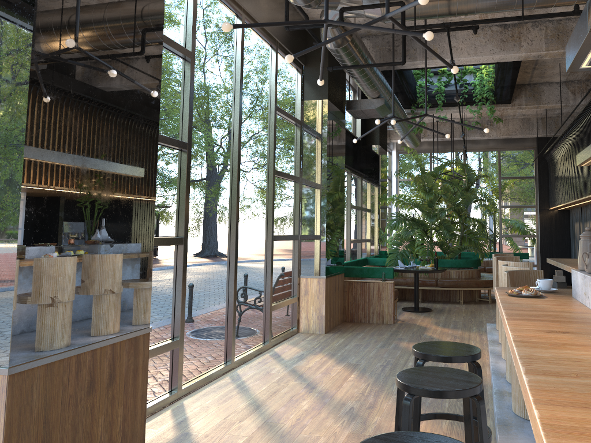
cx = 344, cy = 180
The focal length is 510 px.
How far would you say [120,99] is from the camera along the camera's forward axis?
3044 millimetres

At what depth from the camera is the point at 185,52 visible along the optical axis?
14.5ft

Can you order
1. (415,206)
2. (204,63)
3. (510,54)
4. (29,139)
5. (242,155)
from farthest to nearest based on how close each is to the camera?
(415,206) > (510,54) > (242,155) > (204,63) > (29,139)

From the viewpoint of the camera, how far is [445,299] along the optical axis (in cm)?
1040

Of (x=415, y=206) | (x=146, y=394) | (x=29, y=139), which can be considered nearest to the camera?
(x=29, y=139)

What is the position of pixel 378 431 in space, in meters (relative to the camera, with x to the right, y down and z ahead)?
(0.25, 1.77, 3.60)

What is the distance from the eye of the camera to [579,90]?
10257 millimetres

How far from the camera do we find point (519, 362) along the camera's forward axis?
4.58ft

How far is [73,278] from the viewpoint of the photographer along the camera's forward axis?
2666mm

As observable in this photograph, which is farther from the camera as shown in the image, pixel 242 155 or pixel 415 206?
pixel 415 206

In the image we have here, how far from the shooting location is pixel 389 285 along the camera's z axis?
7.84 m

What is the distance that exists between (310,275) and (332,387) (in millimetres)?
2600

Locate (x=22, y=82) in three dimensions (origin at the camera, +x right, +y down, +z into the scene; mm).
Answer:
(-1530, -467, 2433)

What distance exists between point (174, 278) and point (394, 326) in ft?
13.6

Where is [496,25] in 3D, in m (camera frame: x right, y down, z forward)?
(2.23, -2.28, 7.55)

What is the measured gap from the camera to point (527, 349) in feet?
5.09

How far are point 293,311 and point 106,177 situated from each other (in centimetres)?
458

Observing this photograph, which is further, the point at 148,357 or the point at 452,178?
the point at 452,178

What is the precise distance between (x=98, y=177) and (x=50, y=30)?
80cm

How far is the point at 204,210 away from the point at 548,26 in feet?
18.2

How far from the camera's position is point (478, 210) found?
14.6 meters

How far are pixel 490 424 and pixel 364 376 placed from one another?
1499mm

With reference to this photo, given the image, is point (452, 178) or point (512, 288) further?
point (452, 178)
